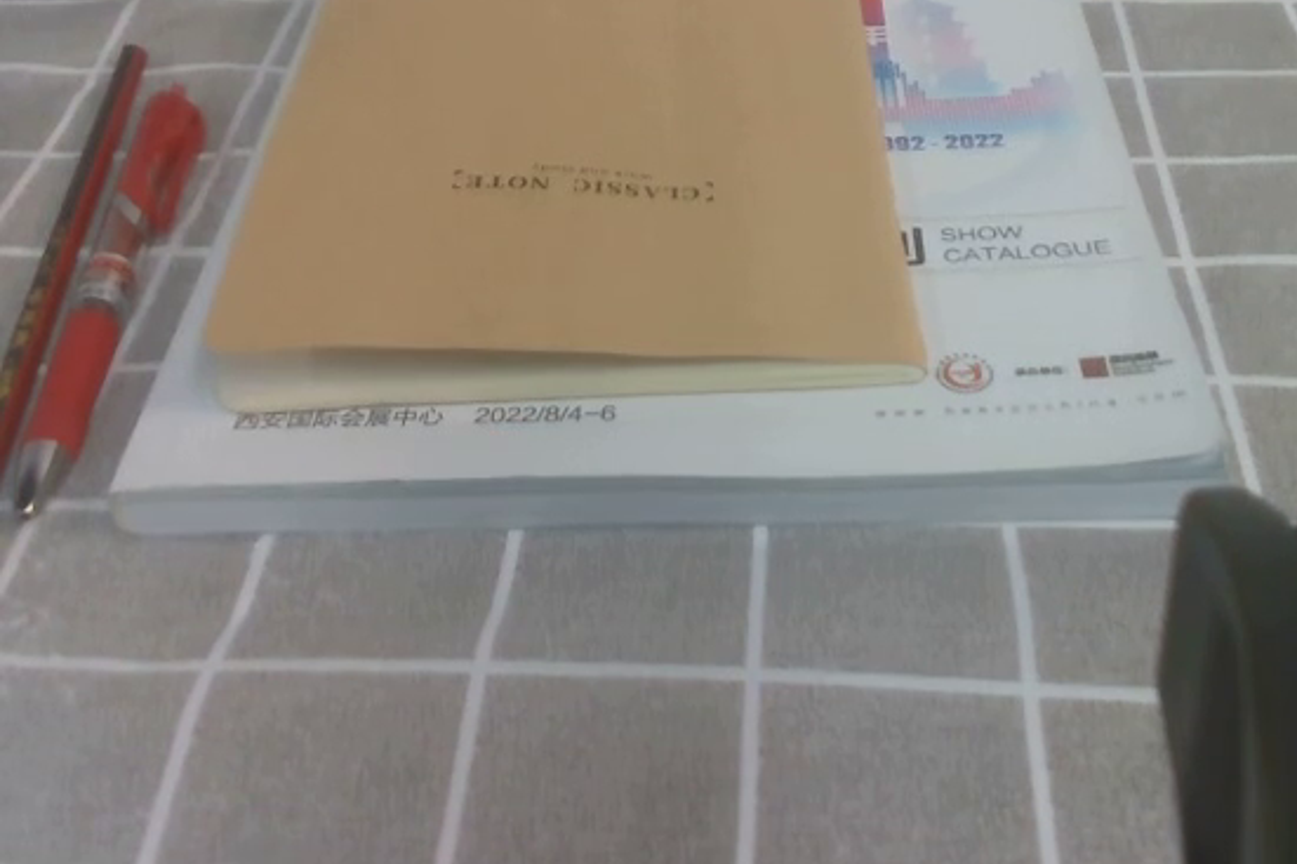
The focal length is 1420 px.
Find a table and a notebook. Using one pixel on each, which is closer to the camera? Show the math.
Table: pixel (709, 749), depth ≈ 24.3 cm
Notebook: pixel (568, 137), depth ≈ 33.3 cm
Depths: 24.3 < 33.3
Closer to the camera: table
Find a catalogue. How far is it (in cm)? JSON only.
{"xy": [1013, 111], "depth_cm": 36.3}
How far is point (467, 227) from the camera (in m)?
0.306
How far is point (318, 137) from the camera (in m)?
0.327
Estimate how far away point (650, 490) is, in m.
0.276
